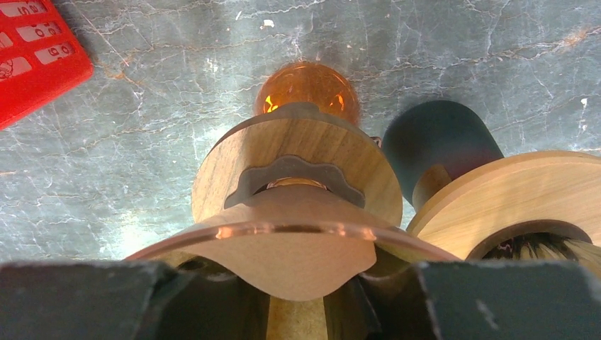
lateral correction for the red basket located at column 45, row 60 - left
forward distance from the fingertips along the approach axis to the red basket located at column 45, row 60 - 10 centimeters
